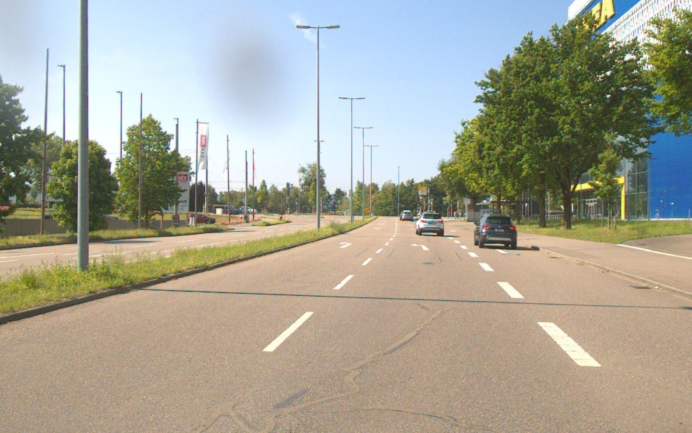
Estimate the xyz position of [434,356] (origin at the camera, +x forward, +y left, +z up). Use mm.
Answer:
(7625, -959, -1447)

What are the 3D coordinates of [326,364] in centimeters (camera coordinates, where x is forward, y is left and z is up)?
(723, 20, -144)

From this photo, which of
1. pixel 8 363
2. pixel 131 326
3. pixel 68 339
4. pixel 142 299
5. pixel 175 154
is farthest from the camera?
pixel 175 154

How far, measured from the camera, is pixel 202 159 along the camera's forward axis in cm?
7880

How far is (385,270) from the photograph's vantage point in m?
17.9

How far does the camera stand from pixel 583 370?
7.16 m

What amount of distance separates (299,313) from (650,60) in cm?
2386

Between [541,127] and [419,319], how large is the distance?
4225cm

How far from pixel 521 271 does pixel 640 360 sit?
11.2 meters

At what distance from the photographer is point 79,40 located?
13.0 metres

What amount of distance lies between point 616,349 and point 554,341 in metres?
0.75

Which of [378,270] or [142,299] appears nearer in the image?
[142,299]

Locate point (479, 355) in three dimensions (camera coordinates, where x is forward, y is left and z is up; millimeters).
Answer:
(7738, -1478, -1456)

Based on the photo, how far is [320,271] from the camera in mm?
17332

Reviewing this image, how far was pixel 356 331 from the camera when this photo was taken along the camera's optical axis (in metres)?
9.14

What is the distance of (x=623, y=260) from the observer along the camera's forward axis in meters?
21.5

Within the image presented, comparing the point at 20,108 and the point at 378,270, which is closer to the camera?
the point at 378,270

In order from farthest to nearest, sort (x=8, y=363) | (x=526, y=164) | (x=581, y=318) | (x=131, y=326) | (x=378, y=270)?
(x=526, y=164)
(x=378, y=270)
(x=581, y=318)
(x=131, y=326)
(x=8, y=363)

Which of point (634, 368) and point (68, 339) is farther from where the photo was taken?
point (68, 339)

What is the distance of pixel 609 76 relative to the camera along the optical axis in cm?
4837

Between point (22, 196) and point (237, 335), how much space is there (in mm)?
35003

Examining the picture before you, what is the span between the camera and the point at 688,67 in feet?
90.6

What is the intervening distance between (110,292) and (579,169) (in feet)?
153
